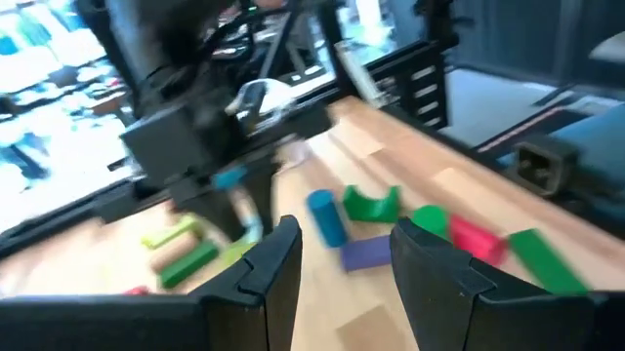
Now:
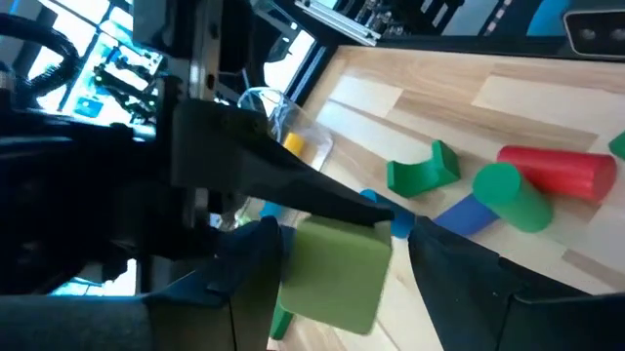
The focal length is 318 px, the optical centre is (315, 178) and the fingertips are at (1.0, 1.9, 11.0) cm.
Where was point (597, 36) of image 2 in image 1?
[529, 166]
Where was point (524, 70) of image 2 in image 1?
[475, 173]
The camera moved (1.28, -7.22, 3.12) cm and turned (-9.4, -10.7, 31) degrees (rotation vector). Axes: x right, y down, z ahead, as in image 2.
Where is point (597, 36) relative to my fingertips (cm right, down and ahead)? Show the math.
Same point in image 1: (529, 166)
Lens distortion: small
With the camera's turn undone = (529, 166) rotated by (9.4, 10.7, -31) degrees = (579, -43)
Disparity in y = -43 - 36 = -79 px
Pixels from centre = -43 - 178 = -221 px
Depth = (focal length * move down - pixels from centre * move ahead) / disparity = (318 * (-7.22) - (-221) * 3.12) / (-79) = (-2295.96 - (-689.52)) / (-79) = -1606.44 / (-79) = 20.3 cm
Right of the camera ≈ 18.2 cm
Down from the camera ≈ -9.3 cm
Offset = (right, down, depth) - fingertips = (18.2, -9.3, 20.3) - (1.0, 1.9, 11.0) = (17.2, -11.2, 9.3) cm
Is that point where the fingertips would close? no
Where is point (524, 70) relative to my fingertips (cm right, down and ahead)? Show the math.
Same point in image 1: (475, 173)
Lens distortion: small
With the camera's turn undone = (475, 173) rotated by (9.4, 10.7, -31) degrees = (518, 5)
Disparity in y = 5 - 70 = -65 px
Pixels from centre = 5 - 178 = -173 px
Depth = (focal length * move down - pixels from centre * move ahead) / disparity = (318 * (-7.22) - (-173) * 3.12) / (-65) = (-2295.96 - (-539.76)) / (-65) = -1756.2 / (-65) = 27.0 cm
Right of the camera ≈ 18.0 cm
Down from the camera ≈ -9.4 cm
Offset = (right, down, depth) - fingertips = (18.0, -9.4, 27.0) - (1.0, 1.9, 11.0) = (17.0, -11.3, 16.0) cm
Is that point where the fingertips would close? no
